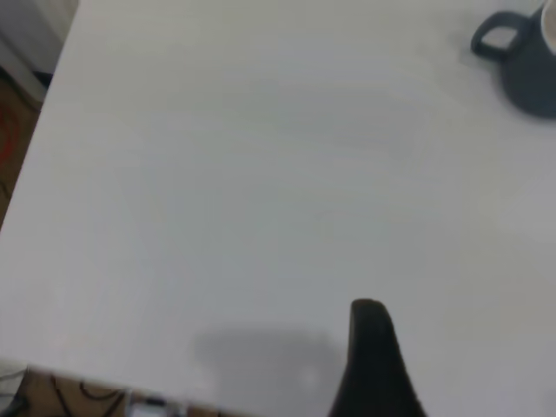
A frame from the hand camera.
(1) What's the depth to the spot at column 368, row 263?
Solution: Somewhere near 48.4 cm.
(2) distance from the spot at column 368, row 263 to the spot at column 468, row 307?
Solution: Best guess: 9.4 cm.
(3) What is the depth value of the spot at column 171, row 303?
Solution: It's roughly 48.2 cm from the lens.
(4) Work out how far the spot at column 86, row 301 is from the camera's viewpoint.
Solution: 48.5 cm.
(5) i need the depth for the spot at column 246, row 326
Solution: The depth is 47.5 cm.
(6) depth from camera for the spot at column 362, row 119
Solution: It's roughly 51.8 cm from the lens.
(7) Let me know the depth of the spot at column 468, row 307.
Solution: That's 47.2 cm.
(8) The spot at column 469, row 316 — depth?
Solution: Its depth is about 47.0 cm.
